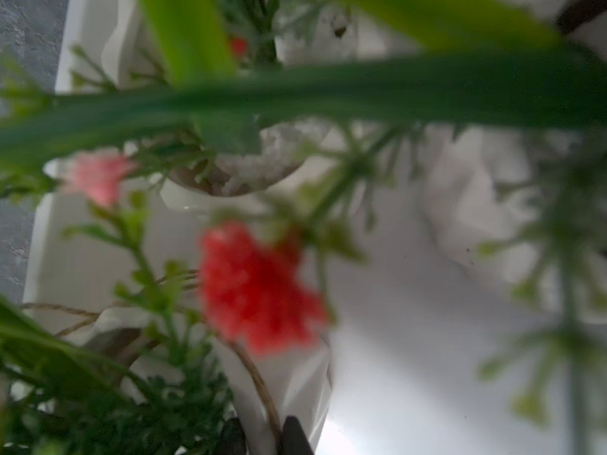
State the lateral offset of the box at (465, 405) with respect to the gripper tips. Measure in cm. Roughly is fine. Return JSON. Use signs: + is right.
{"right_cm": 9}
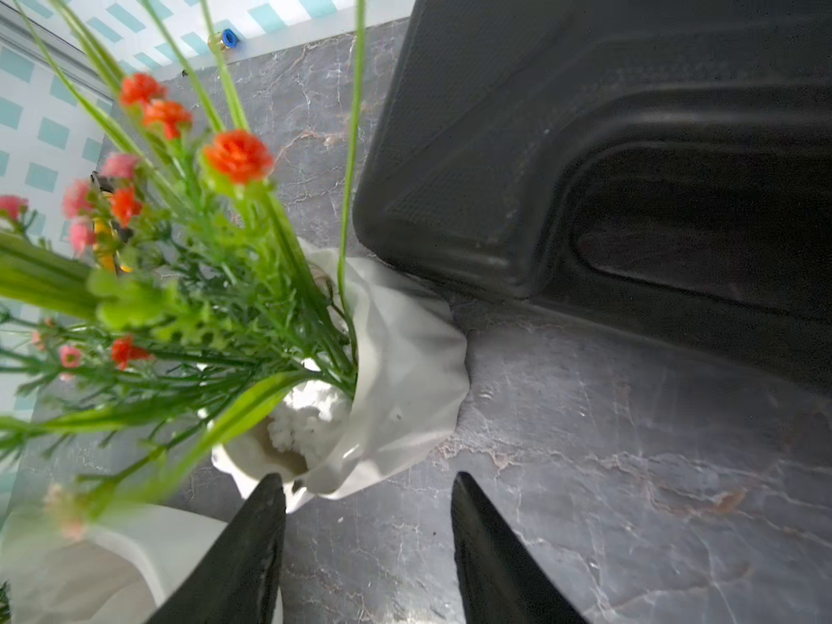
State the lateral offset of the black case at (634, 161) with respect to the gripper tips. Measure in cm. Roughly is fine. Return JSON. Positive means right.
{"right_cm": 7}
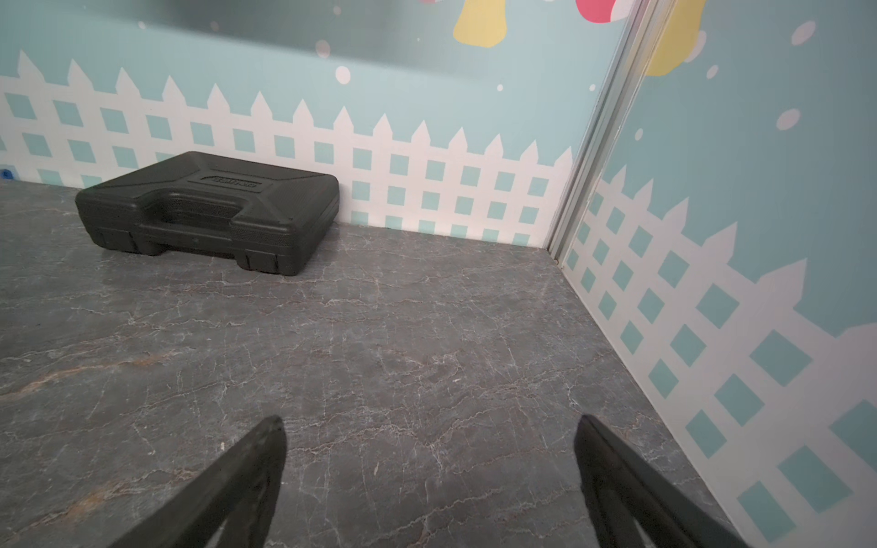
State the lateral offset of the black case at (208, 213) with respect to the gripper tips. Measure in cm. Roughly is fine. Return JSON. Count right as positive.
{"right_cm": -27}
